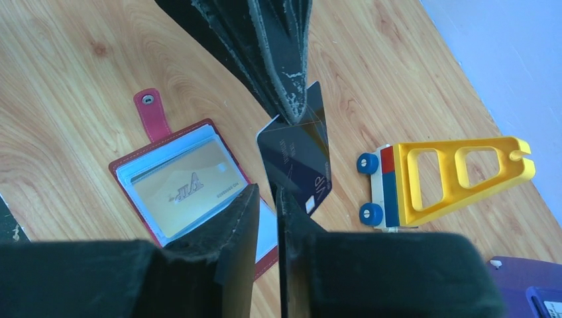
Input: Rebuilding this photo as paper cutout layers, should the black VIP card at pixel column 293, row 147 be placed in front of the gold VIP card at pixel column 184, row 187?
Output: yes
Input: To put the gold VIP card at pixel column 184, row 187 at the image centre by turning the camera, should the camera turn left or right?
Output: left
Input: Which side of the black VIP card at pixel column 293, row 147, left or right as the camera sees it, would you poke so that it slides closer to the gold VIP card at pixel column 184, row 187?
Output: right
